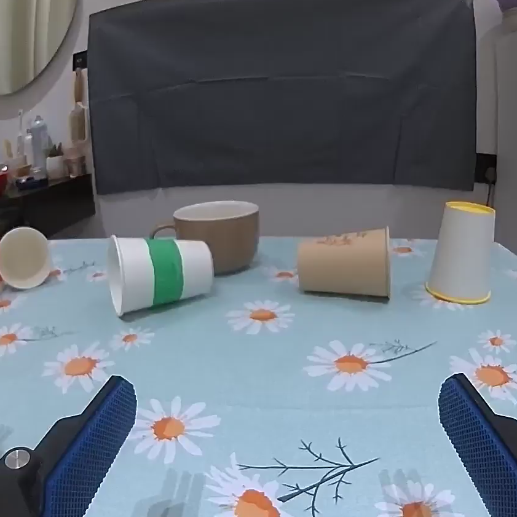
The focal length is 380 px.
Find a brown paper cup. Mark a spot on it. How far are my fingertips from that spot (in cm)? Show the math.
Where the fingertips would meet: at (284, 377), depth ≈ 12.9 cm
Brown paper cup: at (345, 262), depth ≈ 34.1 cm
Forward = object depth - fingertip depth = 34.1 - 12.9 = 21.2 cm
Right of the fingertips ≈ 5.7 cm
Down from the fingertips ≈ -4.6 cm
Distance = √(forward² + right² + down²) = √(21.2² + 5.7² + (-4.6)²) = 22.4 cm
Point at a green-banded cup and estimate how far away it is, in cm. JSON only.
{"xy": [159, 273], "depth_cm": 31.9}
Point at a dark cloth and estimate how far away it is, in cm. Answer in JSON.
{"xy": [284, 92], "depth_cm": 94.7}
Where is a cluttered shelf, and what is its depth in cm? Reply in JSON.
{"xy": [1, 190], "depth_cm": 90.1}
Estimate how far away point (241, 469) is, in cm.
17.4
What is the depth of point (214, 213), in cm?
46.3
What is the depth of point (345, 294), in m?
0.374
